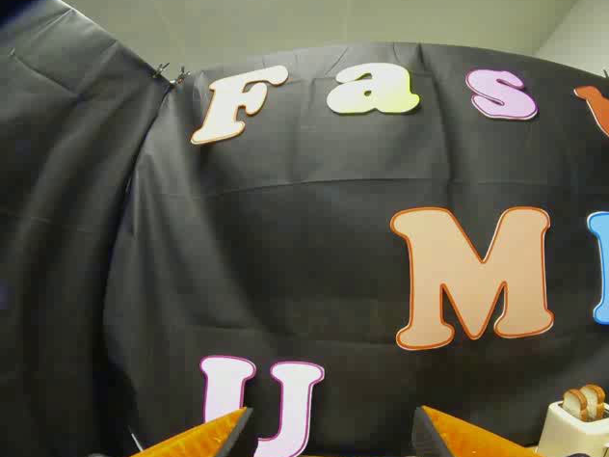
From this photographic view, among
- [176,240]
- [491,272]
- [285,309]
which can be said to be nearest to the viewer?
[491,272]

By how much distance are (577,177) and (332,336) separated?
2.331ft

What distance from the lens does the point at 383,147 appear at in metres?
0.698

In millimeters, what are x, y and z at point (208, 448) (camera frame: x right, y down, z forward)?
(-41, 92, 85)

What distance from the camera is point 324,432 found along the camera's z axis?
0.505 metres

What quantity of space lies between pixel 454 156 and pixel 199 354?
30.86 inches

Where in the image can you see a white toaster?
(583,429)

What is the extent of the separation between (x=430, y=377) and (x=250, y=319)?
395mm

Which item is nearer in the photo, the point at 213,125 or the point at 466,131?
the point at 466,131

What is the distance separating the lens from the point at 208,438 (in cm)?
9.5

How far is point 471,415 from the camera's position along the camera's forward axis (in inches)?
17.34

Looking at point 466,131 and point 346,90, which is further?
point 346,90

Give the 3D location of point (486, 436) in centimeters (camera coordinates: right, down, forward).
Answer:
(7.5, 9.6, 8.3)

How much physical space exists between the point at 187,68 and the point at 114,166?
0.744 meters

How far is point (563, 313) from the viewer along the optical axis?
17.63 inches

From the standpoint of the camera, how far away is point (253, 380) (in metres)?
0.574

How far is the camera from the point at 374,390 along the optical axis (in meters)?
0.504

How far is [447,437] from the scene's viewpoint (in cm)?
8.9
